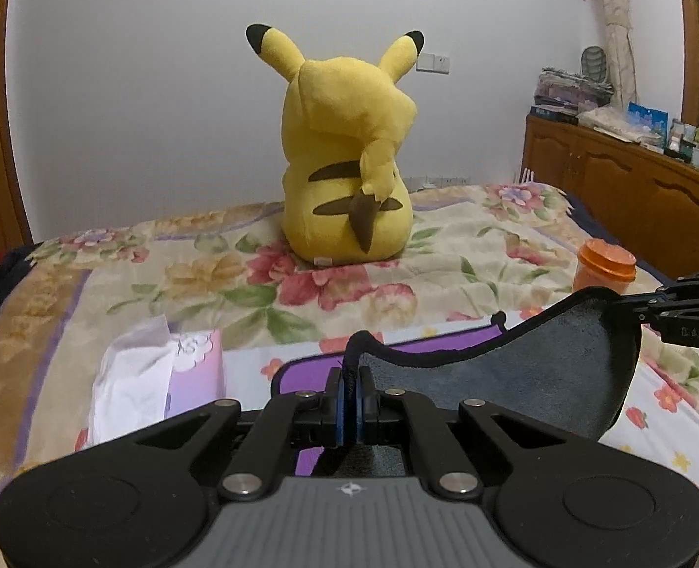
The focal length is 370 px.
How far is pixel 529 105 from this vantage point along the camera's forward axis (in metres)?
1.605

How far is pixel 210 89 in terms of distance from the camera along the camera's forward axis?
4.091 ft

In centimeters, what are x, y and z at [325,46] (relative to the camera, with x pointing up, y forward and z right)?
(98.4, 128.0, -10.3)

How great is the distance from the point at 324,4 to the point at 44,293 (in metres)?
1.430

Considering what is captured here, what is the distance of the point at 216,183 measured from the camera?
1.447m

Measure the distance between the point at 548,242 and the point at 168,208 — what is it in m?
1.444

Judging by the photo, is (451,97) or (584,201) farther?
(451,97)

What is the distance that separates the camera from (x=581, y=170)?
136.9 centimetres

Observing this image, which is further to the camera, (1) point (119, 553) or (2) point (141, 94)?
(2) point (141, 94)

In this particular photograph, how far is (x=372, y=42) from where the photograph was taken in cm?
131.2

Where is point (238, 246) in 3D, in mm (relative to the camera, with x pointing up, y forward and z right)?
(73, 681, -215)

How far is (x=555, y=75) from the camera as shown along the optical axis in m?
1.390

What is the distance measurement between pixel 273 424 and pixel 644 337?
606 millimetres

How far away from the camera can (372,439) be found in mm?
96

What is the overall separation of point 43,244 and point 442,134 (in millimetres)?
1641

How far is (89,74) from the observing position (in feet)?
3.374

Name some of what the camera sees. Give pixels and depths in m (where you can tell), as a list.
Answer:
- towel [521, 369]
- tissue box [172, 369]: 0.279 m
- bed [250, 295]: 0.540 m

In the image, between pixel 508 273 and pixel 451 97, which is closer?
pixel 508 273
